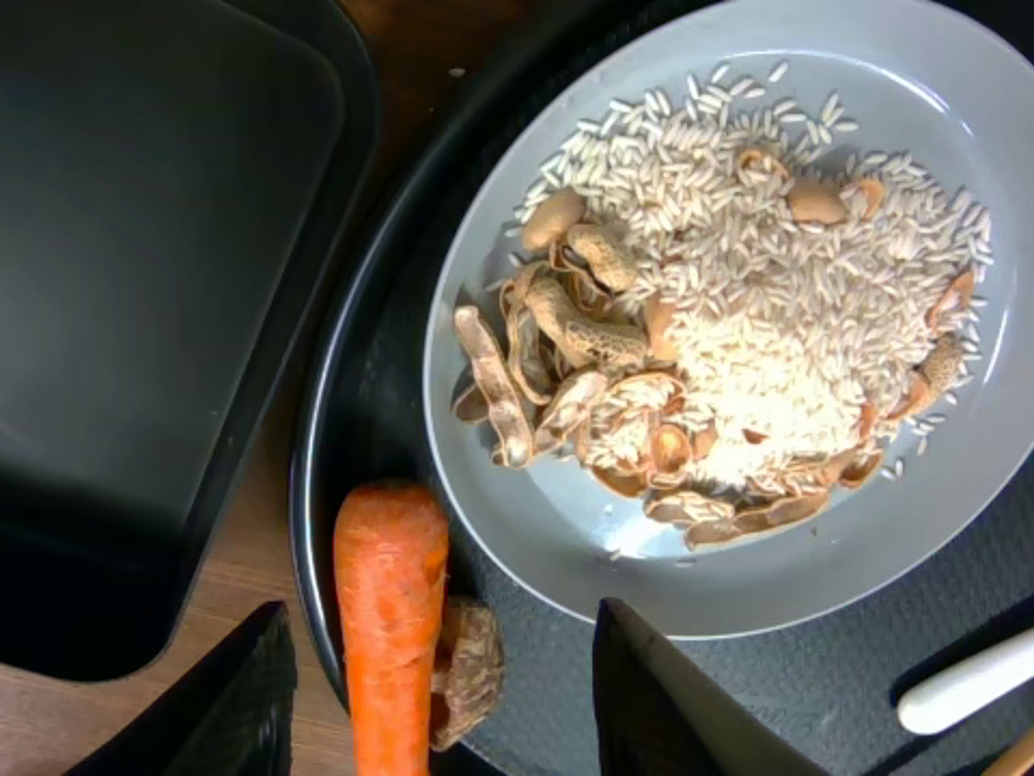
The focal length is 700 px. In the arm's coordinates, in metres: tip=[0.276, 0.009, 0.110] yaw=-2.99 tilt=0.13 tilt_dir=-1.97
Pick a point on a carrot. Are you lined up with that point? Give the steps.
Carrot: pixel (393, 524)
Where the gripper would land: (422, 390)
Error right in the image ~ -0.009 m
Error up in the image ~ -0.038 m
Image right, in the arm's axes = (cos(yaw), sin(yaw)) = (cos(-2.99), sin(-2.99)) = (-0.989, -0.151)
Image up, in the arm's axes = (-sin(yaw), cos(yaw)) = (0.151, -0.989)
Move = error right * image right + error up * image up = -0.009 * (-0.989, -0.151) + (-0.038) * (0.151, -0.989) = (0.003, 0.039) m
New position = tip + move = (0.276, 0.009) + (0.003, 0.039) = (0.279, 0.048) m
Distance to move = sqrt(0.003**2 + 0.039**2) = 0.039 m
Lined up (within 0.02 m)? 0.039 >= 0.02, so no
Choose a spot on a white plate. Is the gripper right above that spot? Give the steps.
White plate: pixel (948, 98)
Where the gripper would land: (422, 390)
Error right in the image ~ 0.137 m
Error up in the image ~ 0.075 m
Image right, in the arm's axes = (cos(yaw), sin(yaw)) = (cos(-2.99), sin(-2.99)) = (-0.989, -0.151)
Image up, in the arm's axes = (-sin(yaw), cos(yaw)) = (0.151, -0.989)
Move = error right * image right + error up * image up = 0.137 * (-0.989, -0.151) + 0.075 * (0.151, -0.989) = (-0.124, -0.095) m
New position = tip + move = (0.276, 0.009) + (-0.124, -0.095) = (0.152, -0.086) m
Distance to move = sqrt((-0.124)**2 + (-0.095)**2) = 0.156 m
Lined up (within 0.02 m)? 0.156 >= 0.02, so no
